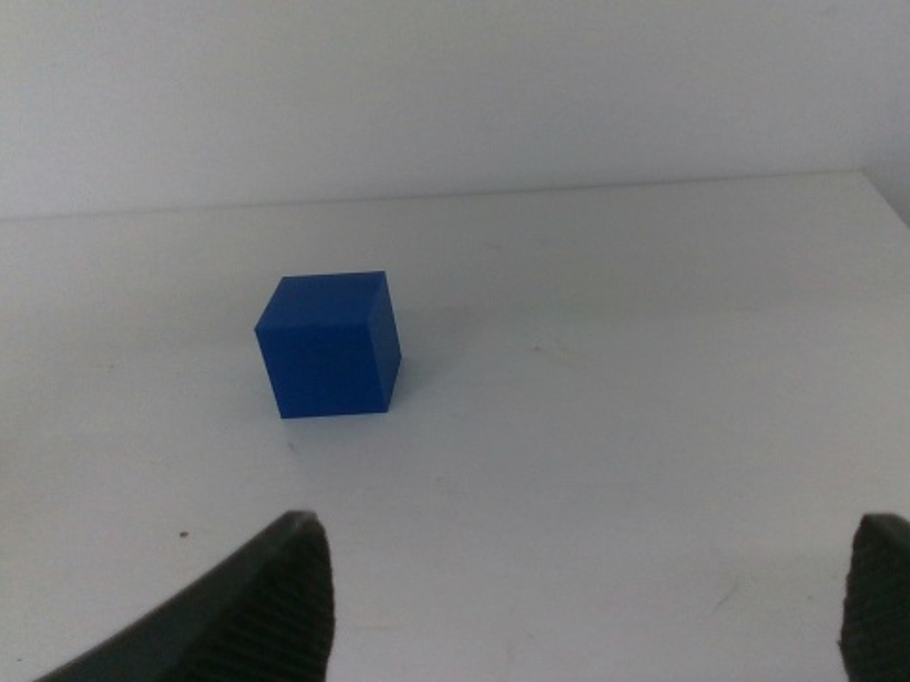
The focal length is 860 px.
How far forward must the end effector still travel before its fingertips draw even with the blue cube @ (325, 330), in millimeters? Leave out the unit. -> 259
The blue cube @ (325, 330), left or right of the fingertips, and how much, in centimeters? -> left: 10.6
